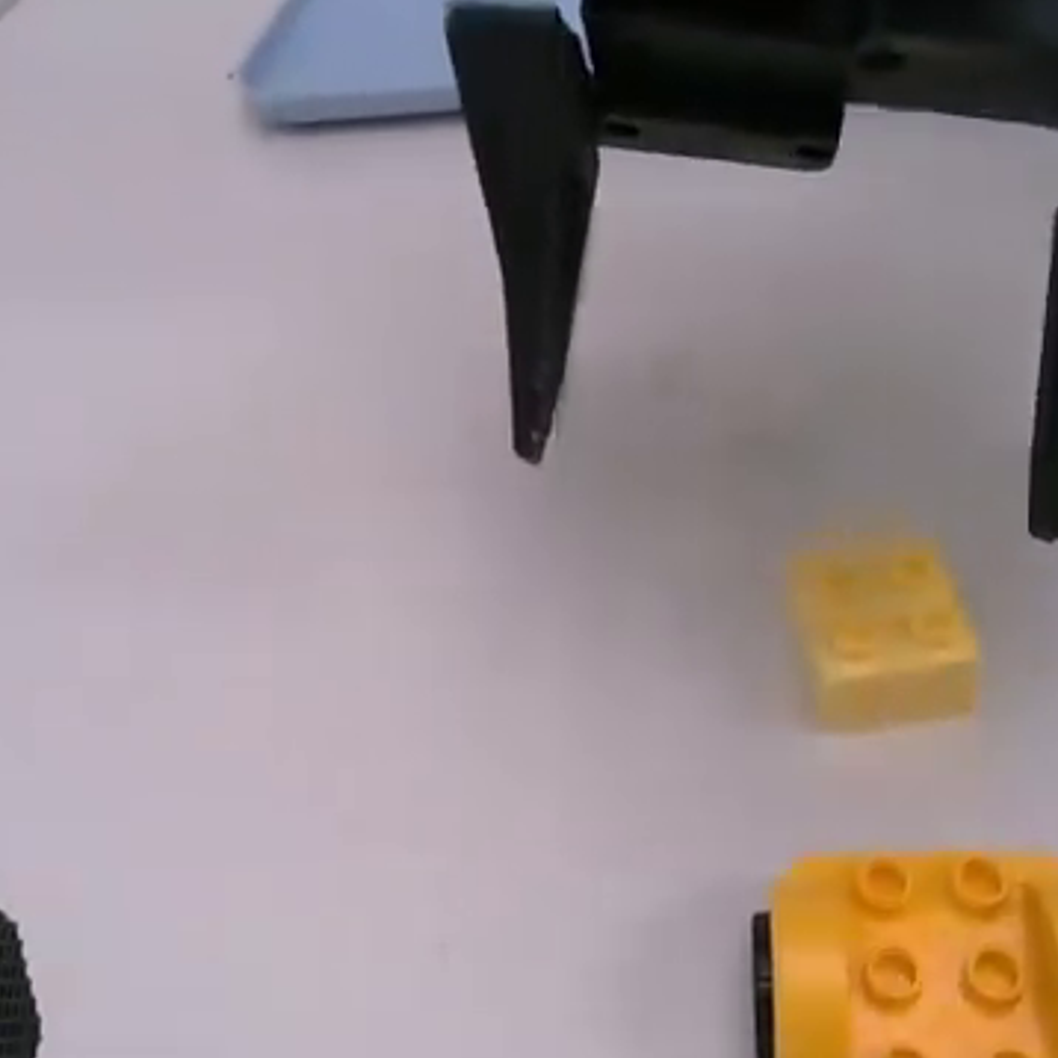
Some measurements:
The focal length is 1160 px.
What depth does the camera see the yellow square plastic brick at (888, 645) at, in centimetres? 23.7 cm
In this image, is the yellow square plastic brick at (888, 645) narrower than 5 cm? yes
